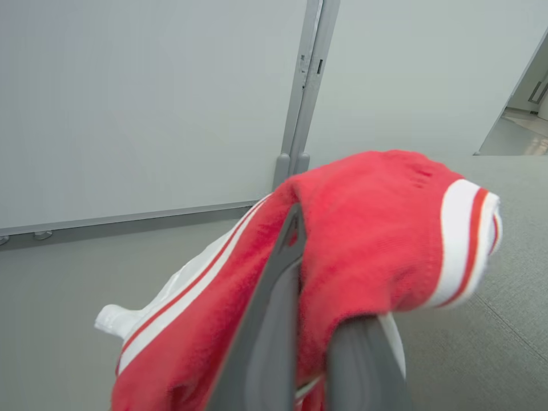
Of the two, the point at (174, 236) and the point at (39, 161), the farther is the point at (174, 236).
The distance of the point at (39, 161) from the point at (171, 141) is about 10.0 in.
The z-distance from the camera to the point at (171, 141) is 26.1 in.
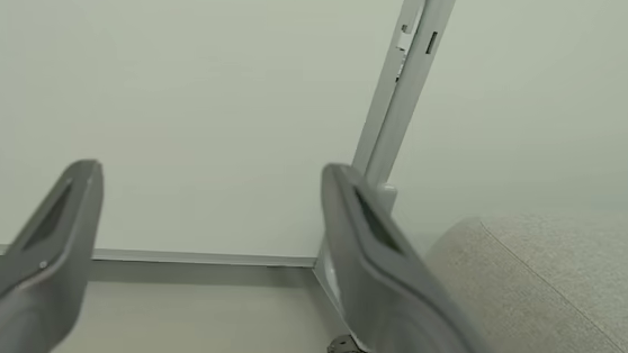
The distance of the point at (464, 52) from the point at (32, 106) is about 25.5 in.
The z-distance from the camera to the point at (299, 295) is 39.8 in.
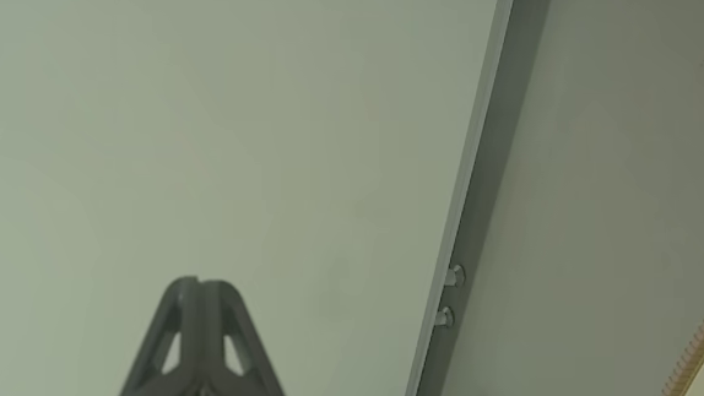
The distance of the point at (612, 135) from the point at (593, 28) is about 4.8 in.
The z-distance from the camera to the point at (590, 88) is 30.6 in.
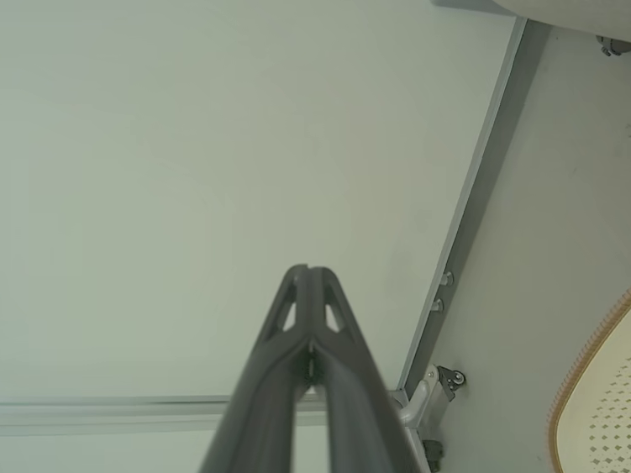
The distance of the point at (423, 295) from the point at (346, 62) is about 21.8 in.
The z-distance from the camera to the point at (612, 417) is 18.5 in.
